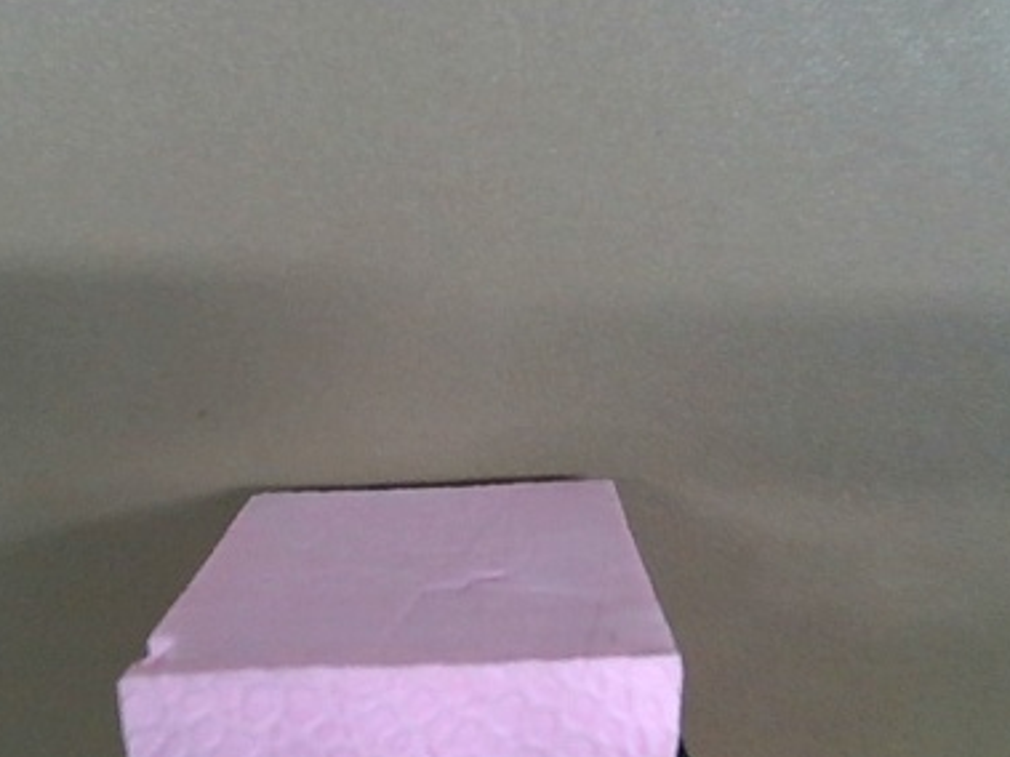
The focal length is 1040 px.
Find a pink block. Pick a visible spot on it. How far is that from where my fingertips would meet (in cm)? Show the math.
Where the fingertips would meet: at (431, 707), depth ≈ 16.4 cm
Pink block: at (401, 713), depth ≈ 11.0 cm
Forward = object depth − fingertip depth = 11.0 − 16.4 = -5.4 cm
Right of the fingertips ≈ 0.0 cm
Down from the fingertips ≈ -1.9 cm
Total distance = √(forward² + right² + down²) = √((-5.4)² + 0.0² + (-1.9)²) = 5.7 cm
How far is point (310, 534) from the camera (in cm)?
15.5
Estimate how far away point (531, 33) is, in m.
0.170
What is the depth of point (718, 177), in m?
0.174
